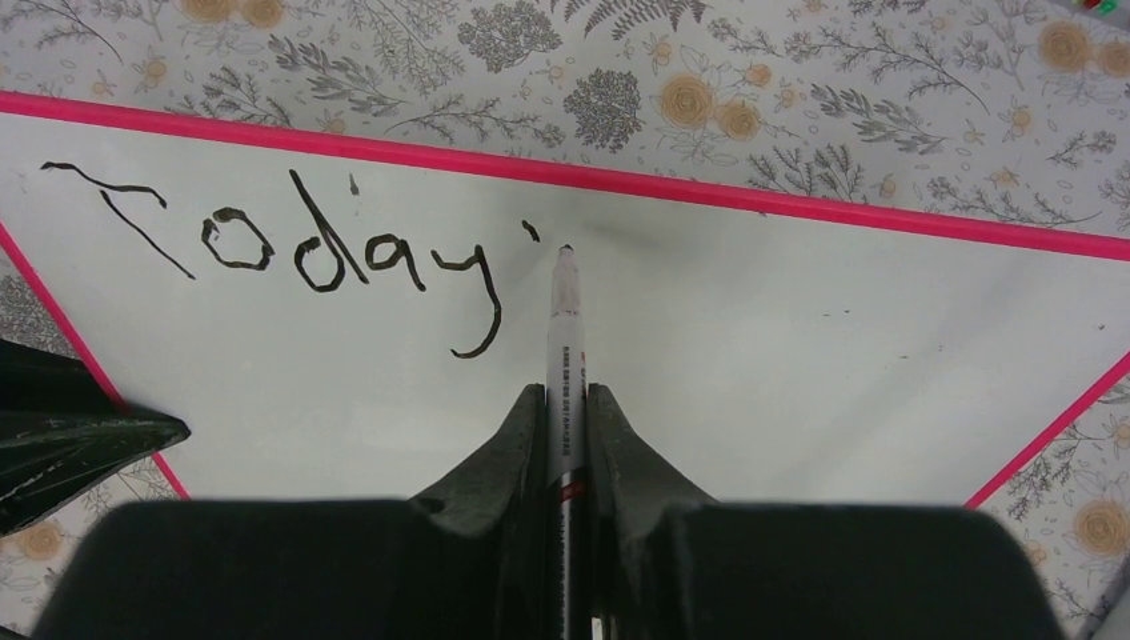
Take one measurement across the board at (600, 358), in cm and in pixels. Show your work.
Physical size: about 41.4 cm
Edge pixels: (44, 287), (1069, 418)
Size in pixels = sqrt((1069 - 44)^2 + (418 - 287)^2) = 1033 px
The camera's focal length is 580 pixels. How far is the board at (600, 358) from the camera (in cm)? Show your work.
Depth = focal length * physical size / size in pixels = 580 * 41.4 / 1033 = 23.2 cm
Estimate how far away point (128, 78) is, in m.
0.412
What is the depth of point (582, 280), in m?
0.203
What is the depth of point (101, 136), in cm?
18.3
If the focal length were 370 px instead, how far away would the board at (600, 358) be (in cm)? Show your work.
Depth = focal length * physical size / size in pixels = 370 * 41.4 / 1033 = 14.8 cm
